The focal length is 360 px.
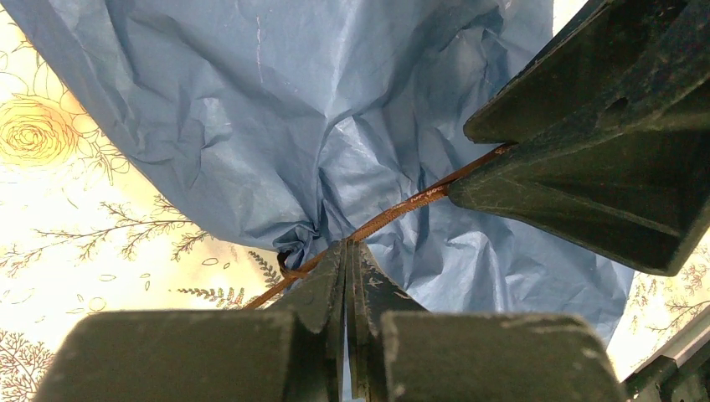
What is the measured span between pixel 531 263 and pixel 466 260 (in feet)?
0.117

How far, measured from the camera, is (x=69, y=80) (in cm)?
14.4

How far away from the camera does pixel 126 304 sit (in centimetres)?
19.1

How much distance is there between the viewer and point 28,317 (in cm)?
17.7

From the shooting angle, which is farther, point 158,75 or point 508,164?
point 158,75

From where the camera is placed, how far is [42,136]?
0.183 metres

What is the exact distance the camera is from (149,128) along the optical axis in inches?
6.06

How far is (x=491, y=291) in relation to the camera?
0.174m

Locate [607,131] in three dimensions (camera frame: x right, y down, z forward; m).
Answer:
(0.063, -0.018, 0.089)

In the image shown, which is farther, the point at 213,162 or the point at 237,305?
the point at 237,305

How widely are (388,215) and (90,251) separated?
0.158 m

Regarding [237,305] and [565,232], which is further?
[237,305]

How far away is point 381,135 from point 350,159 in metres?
0.020

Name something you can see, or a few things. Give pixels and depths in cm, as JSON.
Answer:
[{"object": "crinkled blue paper", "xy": [277, 125], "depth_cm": 15.2}]

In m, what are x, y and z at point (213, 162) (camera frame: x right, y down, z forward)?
(-0.063, -0.018, 0.159)

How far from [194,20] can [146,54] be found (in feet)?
0.100

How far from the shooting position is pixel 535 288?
177 millimetres

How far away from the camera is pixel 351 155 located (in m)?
0.161
